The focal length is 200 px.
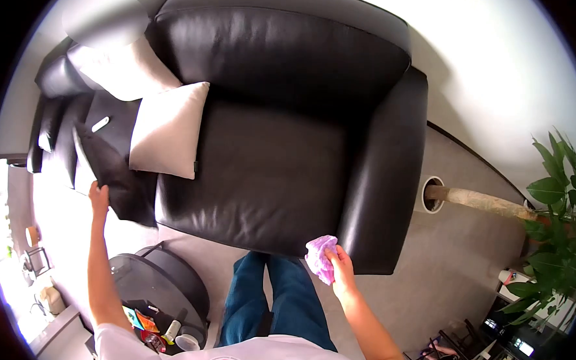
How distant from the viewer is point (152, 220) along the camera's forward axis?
2.509 ft

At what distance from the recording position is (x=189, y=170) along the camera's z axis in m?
0.734

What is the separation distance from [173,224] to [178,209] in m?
0.088

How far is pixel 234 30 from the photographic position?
491 mm

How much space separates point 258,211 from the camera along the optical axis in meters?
0.827

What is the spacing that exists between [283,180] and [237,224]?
0.887ft

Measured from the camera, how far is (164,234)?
1.252 metres

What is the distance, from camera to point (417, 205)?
108.9cm

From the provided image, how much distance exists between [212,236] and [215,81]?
0.681 metres

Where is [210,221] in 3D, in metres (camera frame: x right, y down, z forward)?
(-0.339, 0.177, 0.813)

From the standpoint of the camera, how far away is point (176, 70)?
67.8 centimetres

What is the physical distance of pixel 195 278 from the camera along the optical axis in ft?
4.076

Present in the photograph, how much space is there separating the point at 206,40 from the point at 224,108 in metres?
0.340

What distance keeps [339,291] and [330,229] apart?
1.608ft

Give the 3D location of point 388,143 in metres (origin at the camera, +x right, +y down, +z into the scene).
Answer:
(0.371, -0.141, 0.665)

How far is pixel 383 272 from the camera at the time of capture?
2.498 ft

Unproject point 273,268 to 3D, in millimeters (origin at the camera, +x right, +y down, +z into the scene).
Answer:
(-85, 499, 1046)
